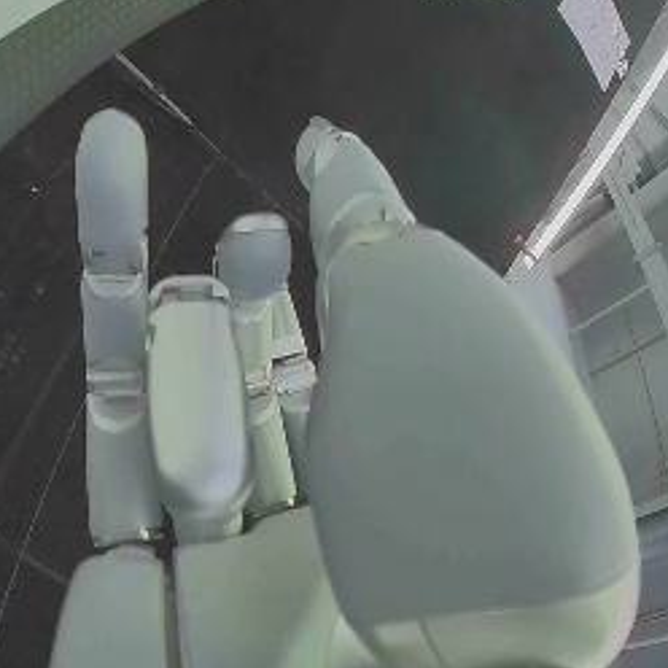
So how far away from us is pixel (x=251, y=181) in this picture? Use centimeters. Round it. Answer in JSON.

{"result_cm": 97}

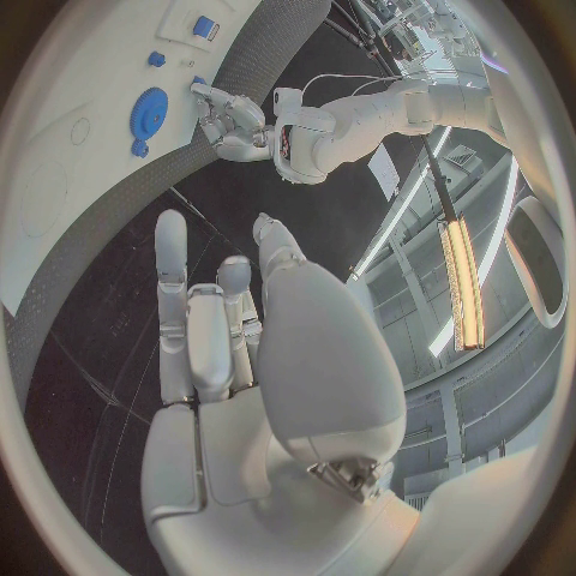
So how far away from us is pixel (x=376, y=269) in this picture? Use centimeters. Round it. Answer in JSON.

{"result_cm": 299}

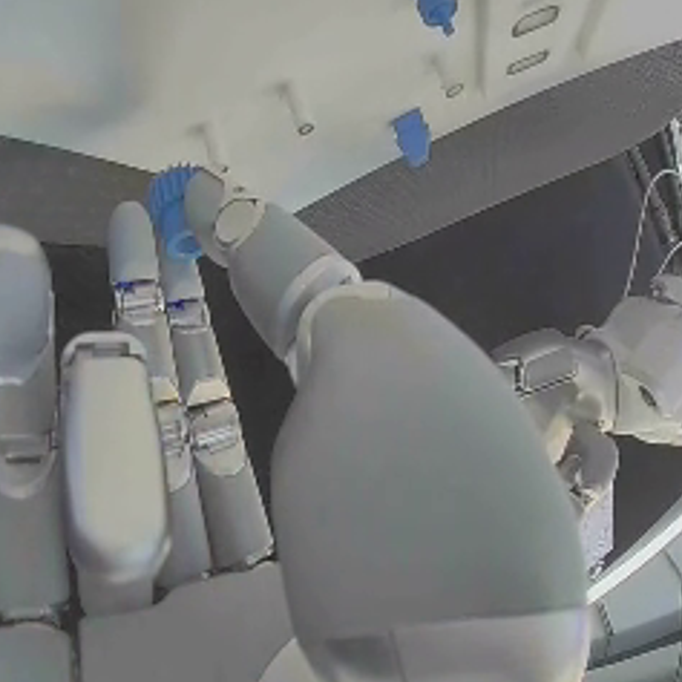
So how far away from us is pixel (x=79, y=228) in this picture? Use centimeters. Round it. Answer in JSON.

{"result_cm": 20}

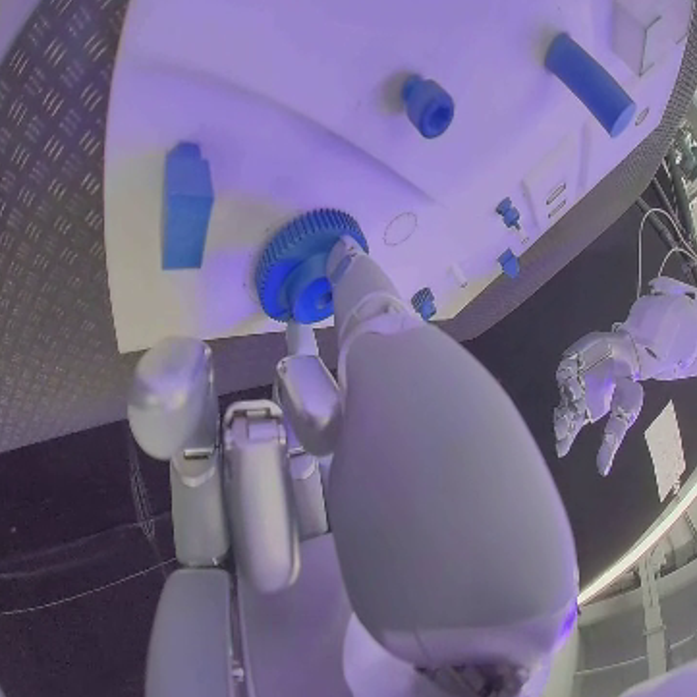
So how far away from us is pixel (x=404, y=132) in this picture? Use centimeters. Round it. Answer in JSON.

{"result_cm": 8}

